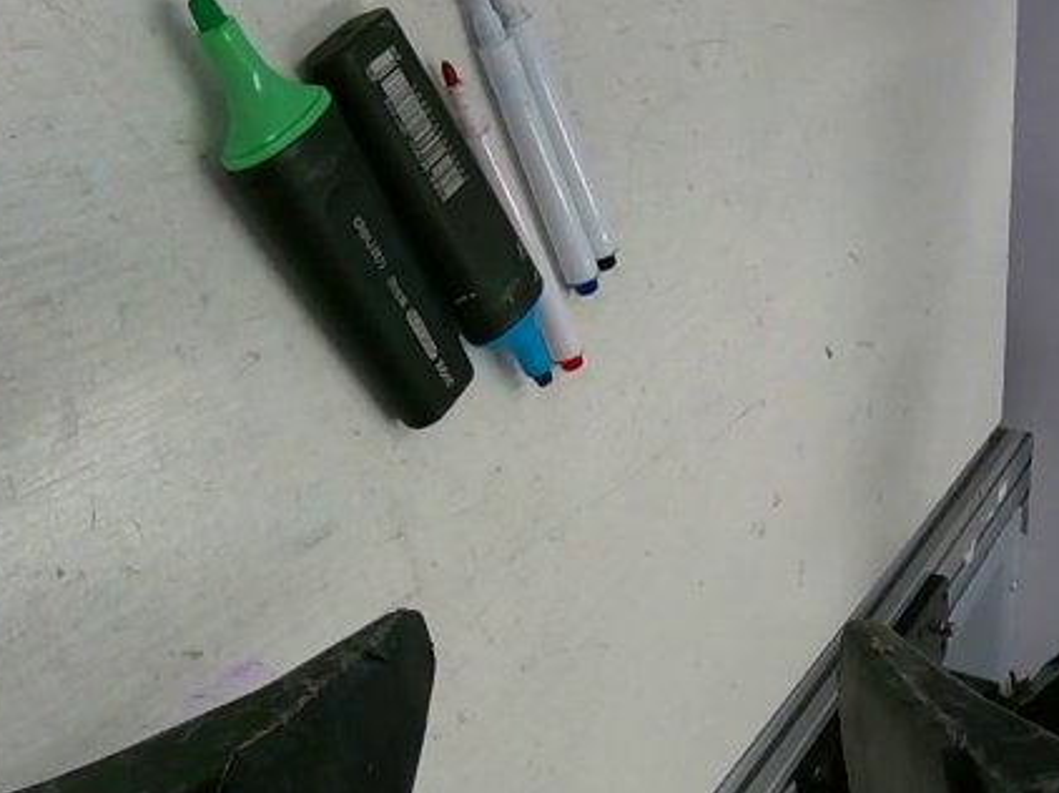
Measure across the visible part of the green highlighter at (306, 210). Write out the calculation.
True span ≈ 2.5 cm
Opposite edges: (266, 233), (371, 173)
Span in the image = √((371 - 266)² + (233 - 173)²) = 121 px
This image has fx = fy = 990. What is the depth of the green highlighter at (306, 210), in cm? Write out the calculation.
Depth = focal length × true span / span in the image = 990 × 2.5 / 121 = 20.5 cm
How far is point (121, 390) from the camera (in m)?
0.18
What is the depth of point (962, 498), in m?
0.67
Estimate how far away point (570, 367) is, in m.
0.28
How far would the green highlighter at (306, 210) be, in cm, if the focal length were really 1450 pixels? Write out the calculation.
Depth = focal length × true span / span in the image = 1450 × 2.5 / 121 = 30.0 cm
